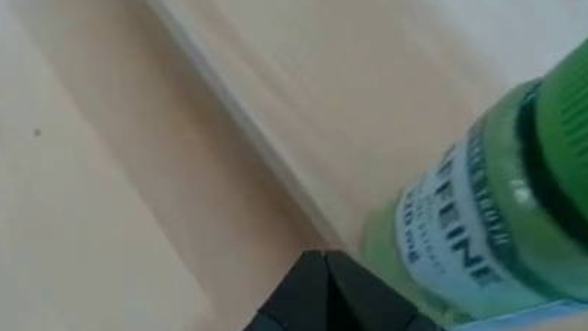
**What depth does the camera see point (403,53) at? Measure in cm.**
20.1 cm

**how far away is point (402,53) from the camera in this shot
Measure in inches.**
7.9 in

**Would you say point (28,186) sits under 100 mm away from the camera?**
No

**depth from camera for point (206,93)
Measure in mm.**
220 mm

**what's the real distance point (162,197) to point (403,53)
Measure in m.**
0.116 m

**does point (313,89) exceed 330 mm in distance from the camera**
No

